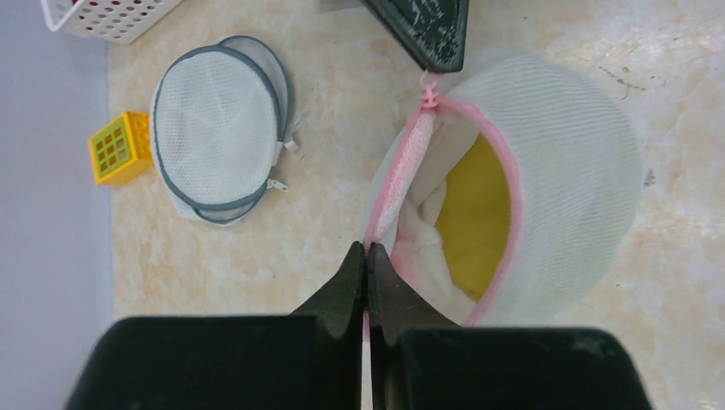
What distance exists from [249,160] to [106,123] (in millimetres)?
338

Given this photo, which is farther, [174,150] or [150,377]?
[174,150]

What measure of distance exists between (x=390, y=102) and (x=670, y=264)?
0.235 metres

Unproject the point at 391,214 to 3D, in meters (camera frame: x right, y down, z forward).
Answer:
(0.009, 0.004, 0.143)

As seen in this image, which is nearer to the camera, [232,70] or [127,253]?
[232,70]

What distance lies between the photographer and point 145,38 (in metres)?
0.476

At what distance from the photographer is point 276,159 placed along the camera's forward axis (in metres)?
0.354

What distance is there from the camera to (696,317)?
0.763ft

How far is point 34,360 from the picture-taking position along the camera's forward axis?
47.7 cm

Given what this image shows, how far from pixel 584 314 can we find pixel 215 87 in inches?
15.02

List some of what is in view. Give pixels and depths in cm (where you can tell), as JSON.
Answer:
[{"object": "table", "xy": [256, 248], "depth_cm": 40.0}, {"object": "laundry bag", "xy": [581, 196]}, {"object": "yellow bra", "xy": [474, 213], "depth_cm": 27.7}]

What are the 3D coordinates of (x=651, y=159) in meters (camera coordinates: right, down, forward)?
(0.186, -0.030, 0.240)

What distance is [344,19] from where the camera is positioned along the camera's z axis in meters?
0.340

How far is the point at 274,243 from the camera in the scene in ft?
1.275

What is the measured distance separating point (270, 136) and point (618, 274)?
0.300 metres

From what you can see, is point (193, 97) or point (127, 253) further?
point (127, 253)

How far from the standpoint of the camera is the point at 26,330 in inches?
18.47

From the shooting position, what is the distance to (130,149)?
447mm
